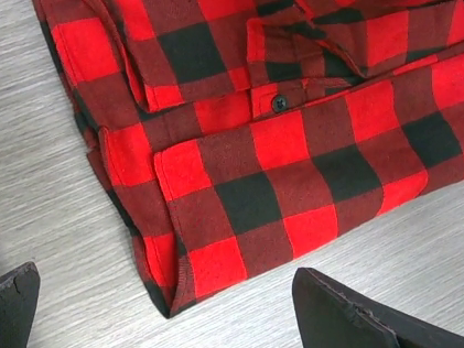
- the shirt at (268,99) left/right of gripper: Right.
- distance camera to the shirt at (268,99): 30.5 centimetres.
